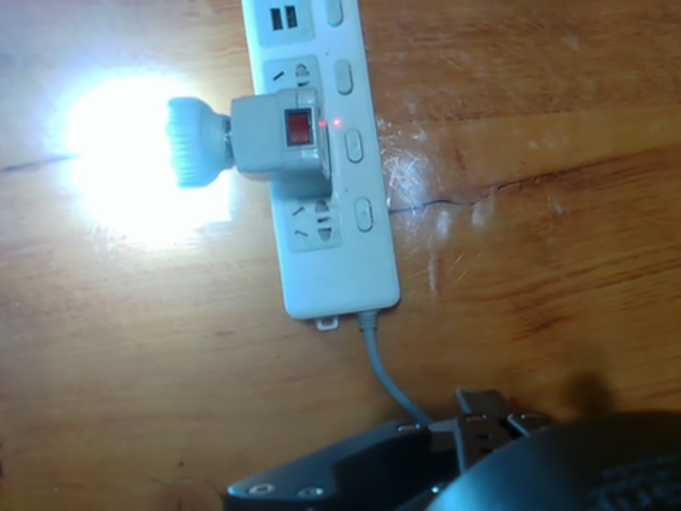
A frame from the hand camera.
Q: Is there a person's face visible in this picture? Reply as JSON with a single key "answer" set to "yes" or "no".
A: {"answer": "no"}
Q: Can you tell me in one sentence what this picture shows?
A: A white power strip lies on a wooden surface with a brightly glowing bulb attached to an adapter plugged into it, while part of a dark gripper shows at the bottom.
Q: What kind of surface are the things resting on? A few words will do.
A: A brown wooden surface
Q: Measure the socket near (x=331, y=213) to the point at (x=43, y=308), straight line.
A: About 20.1 cm.
